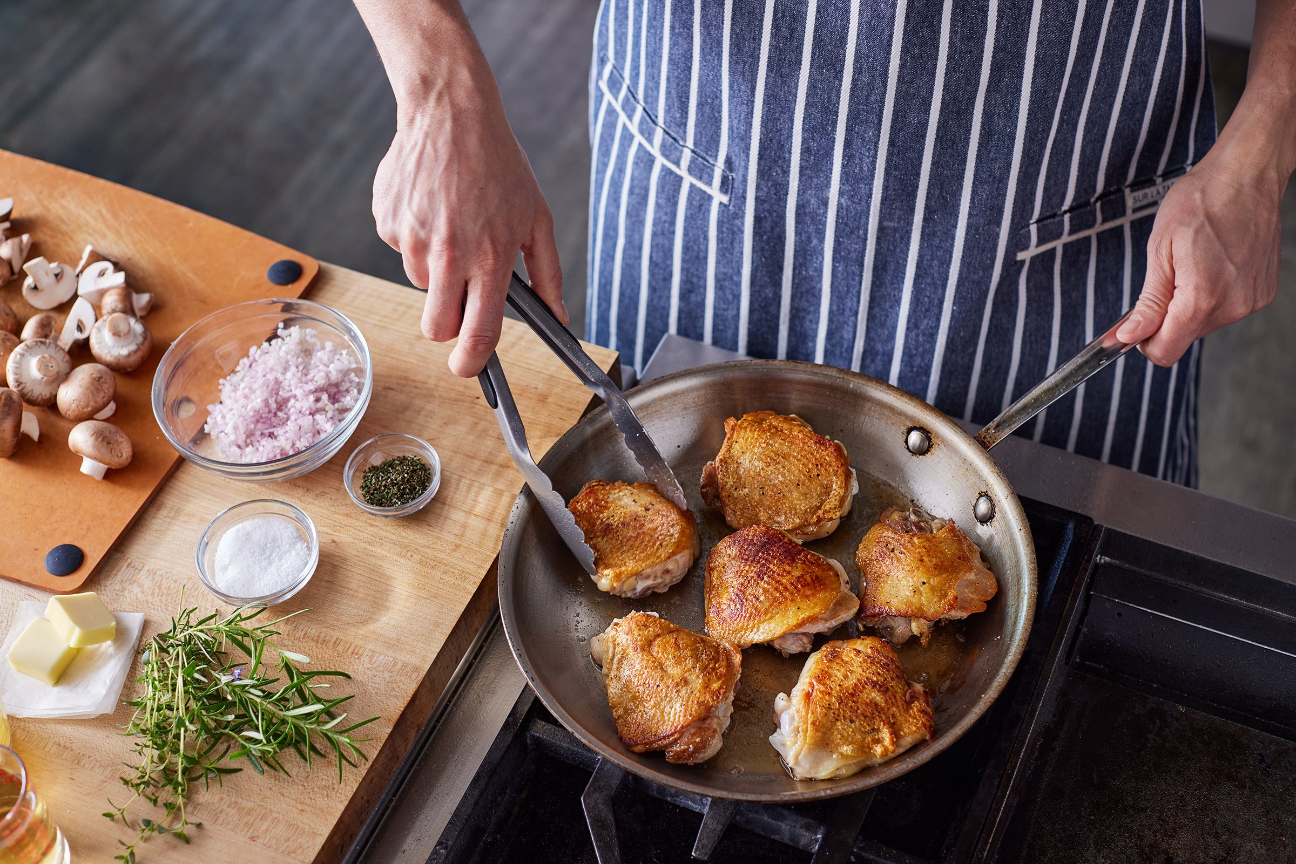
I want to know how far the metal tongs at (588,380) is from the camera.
approximately 77.8 centimetres
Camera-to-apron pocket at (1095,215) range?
approximately 89.4 centimetres
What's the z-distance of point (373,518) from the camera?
approximately 83.8 centimetres
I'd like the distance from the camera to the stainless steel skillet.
approximately 82.1 centimetres
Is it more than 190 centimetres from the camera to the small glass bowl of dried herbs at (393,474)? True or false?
false
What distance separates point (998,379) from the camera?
approximately 94.6 centimetres
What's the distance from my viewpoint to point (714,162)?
approximately 91.3 centimetres
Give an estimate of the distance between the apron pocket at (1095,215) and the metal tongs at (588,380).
approximately 35.2 centimetres
